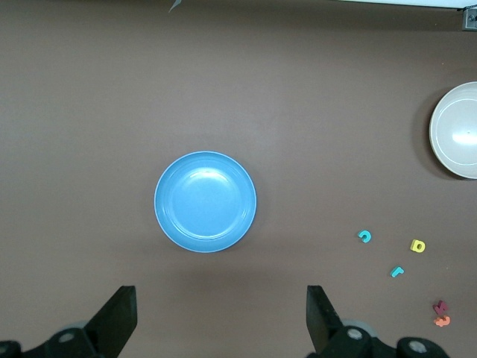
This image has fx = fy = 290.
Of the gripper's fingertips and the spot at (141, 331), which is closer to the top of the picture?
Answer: the gripper's fingertips
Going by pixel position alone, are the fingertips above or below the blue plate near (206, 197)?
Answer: below
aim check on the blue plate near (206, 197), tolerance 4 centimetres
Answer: nope
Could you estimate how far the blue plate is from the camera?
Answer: 57.6 centimetres
